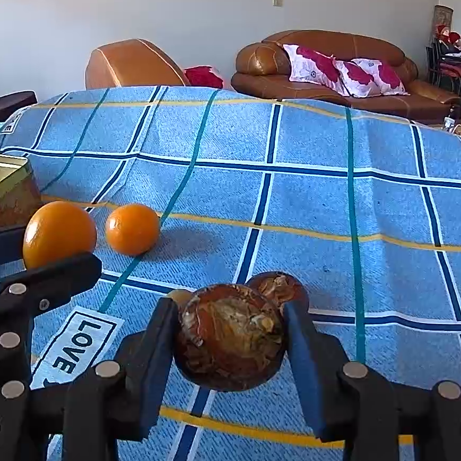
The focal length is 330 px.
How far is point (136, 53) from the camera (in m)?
1.227
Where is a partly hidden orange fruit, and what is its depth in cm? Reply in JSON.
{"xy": [60, 229], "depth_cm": 13.6}
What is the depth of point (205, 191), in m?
0.298
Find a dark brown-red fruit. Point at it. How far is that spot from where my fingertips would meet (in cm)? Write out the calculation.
Where the fingertips would meet: at (230, 313), depth ≈ 12.9 cm
Dark brown-red fruit: at (231, 335), depth ≈ 9.9 cm
Ahead = object depth − fingertip depth = 9.9 − 12.9 = -3.0 cm
Right of the fingertips ≈ 0.0 cm
Down from the fingertips ≈ -0.1 cm
Straight-line distance = √(ahead² + right² + down²) = √((-3.0)² + 0.0² + (-0.1)²) = 3.0 cm
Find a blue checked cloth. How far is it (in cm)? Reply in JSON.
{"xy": [258, 184], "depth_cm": 29.9}
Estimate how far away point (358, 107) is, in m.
2.043
